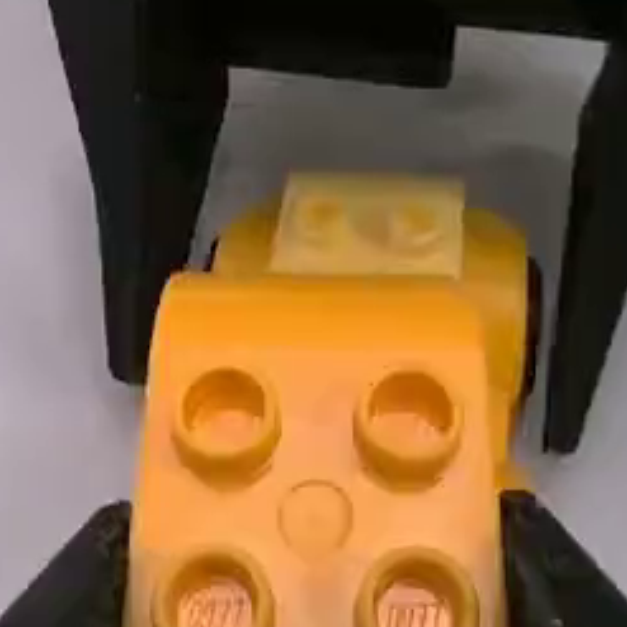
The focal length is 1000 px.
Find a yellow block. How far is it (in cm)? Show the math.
Pixel: (318, 595)
Edge pixels: (138, 491), (496, 494)
Apparent size = √((496 - 138)² + (494 - 491)²) = 358 px
True size ≈ 3.1 cm
Distance = focal length × true size / apparent size = 1000 × 3.1 / 358 = 8.7 cm
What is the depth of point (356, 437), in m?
0.086
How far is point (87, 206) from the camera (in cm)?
22.9
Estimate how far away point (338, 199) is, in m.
0.172
